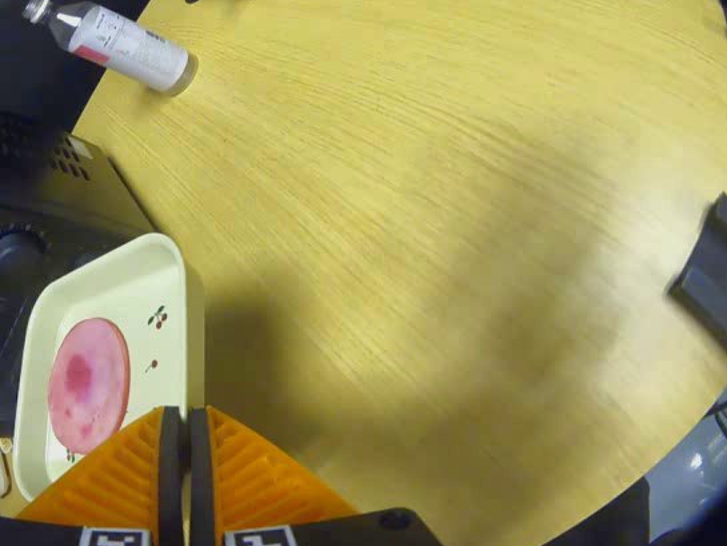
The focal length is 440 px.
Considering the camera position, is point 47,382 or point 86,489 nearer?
point 86,489

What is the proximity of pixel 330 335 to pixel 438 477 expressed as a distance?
0.406 ft

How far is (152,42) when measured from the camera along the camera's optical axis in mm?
334

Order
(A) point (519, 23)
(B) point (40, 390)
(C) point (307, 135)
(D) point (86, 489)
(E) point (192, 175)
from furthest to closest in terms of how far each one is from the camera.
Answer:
(E) point (192, 175), (C) point (307, 135), (A) point (519, 23), (B) point (40, 390), (D) point (86, 489)

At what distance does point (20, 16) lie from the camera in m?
0.431

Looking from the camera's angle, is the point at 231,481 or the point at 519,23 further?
the point at 519,23

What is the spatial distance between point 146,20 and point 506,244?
601mm

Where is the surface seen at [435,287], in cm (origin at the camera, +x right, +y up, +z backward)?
(4.2, -1.0, -24.8)

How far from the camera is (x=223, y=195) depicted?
13.43 inches

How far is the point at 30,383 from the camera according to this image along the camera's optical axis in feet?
0.596

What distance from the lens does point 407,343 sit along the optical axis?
0.251 metres

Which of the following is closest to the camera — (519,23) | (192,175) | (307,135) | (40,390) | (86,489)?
(86,489)

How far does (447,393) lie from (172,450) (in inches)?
6.43

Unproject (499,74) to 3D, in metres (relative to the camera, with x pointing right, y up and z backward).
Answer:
(0.097, 0.130, -0.237)

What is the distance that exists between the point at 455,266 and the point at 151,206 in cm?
30.7

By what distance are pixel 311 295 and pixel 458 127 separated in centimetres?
15.3

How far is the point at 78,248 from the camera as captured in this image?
0.254m

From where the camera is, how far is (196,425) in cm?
12.3

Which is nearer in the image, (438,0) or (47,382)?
(47,382)

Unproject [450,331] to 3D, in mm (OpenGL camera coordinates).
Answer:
(50, -37, -240)

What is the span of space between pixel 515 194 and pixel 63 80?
75.2cm

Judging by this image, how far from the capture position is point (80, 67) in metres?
0.567

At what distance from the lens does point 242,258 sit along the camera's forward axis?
321 millimetres
